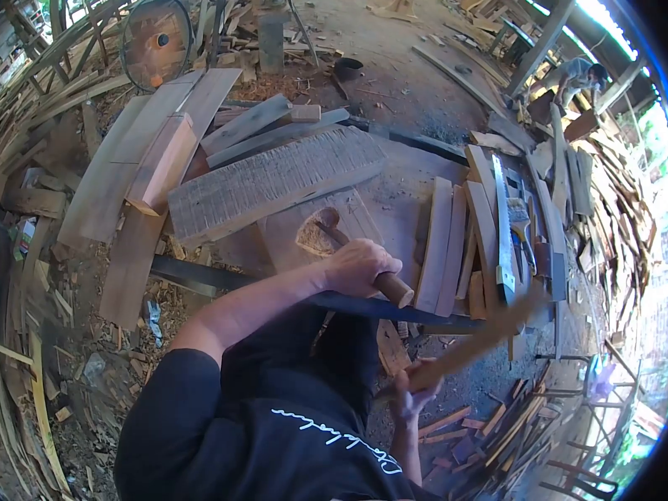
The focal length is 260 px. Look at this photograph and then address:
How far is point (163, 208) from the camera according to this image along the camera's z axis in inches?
18.27

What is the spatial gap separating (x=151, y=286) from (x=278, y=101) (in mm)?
1058

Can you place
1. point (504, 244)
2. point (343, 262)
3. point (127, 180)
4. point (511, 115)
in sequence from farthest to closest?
1. point (511, 115)
2. point (504, 244)
3. point (127, 180)
4. point (343, 262)

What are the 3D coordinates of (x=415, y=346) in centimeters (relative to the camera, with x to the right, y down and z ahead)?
(39.9, 45.8, 114.1)

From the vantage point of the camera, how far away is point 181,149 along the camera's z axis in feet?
1.57

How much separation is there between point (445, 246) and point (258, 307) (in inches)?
16.22

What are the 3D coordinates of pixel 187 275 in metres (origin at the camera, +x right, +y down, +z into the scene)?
(-0.314, 0.054, 0.490)

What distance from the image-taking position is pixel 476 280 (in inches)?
20.02

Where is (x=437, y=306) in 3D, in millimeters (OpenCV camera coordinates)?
(220, 116, 505)

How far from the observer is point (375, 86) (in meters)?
1.62

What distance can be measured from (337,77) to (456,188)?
4.871 ft

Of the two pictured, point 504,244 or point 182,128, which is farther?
point 504,244

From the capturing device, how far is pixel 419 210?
572 millimetres

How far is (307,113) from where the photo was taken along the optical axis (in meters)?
0.57

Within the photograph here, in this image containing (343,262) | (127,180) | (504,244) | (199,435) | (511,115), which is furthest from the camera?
(511,115)

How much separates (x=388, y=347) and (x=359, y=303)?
69.5 cm

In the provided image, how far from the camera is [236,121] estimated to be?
0.55 meters

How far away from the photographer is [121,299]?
1.335 feet

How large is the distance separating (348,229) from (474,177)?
1.323ft

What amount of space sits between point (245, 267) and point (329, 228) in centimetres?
18.7

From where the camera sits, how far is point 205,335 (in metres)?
0.29

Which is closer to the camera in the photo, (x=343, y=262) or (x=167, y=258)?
(x=343, y=262)
